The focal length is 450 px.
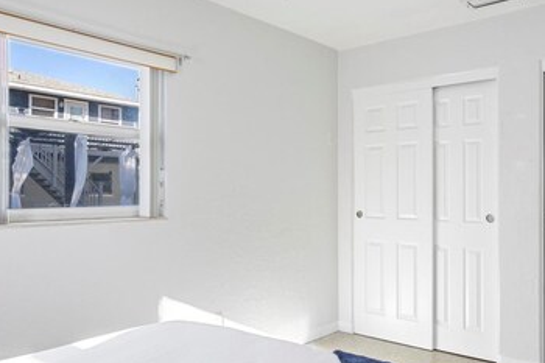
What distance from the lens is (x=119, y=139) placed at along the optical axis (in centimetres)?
272

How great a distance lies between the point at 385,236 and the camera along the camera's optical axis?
361 centimetres

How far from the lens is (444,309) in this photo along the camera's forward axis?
3281 mm

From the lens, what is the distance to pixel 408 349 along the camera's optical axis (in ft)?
11.0

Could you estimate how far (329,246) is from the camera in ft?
12.5

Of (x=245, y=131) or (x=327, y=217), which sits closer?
(x=245, y=131)

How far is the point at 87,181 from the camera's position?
8.56 ft

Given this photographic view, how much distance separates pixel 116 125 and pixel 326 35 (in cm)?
177

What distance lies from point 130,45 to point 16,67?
55 cm

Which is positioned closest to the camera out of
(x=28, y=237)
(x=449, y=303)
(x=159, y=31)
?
(x=28, y=237)

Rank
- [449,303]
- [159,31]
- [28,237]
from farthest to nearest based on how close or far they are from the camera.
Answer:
[449,303] > [159,31] > [28,237]

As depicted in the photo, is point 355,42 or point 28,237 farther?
point 355,42

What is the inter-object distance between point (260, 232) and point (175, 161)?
0.83 m

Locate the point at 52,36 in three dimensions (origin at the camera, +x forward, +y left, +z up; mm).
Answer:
(2336, 1037, 693)

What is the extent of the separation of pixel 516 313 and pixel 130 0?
3.07 metres

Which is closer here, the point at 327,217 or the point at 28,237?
the point at 28,237

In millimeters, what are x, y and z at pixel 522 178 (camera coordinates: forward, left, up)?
(2844, -1690, 21)

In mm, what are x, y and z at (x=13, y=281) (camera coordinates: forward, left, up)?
(2183, 1144, -450)

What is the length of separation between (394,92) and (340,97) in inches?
21.3

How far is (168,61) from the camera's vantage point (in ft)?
9.04

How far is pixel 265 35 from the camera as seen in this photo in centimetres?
334

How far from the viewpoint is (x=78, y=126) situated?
8.35 ft

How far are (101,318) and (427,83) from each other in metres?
2.68
